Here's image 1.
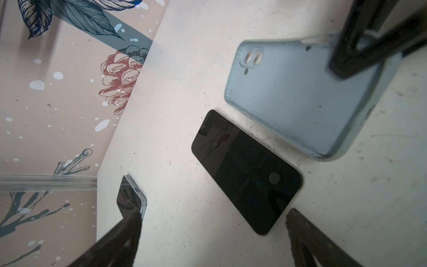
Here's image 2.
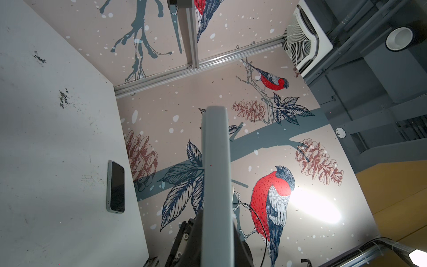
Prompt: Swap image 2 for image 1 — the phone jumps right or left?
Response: right

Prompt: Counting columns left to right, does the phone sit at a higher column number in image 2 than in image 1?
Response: no

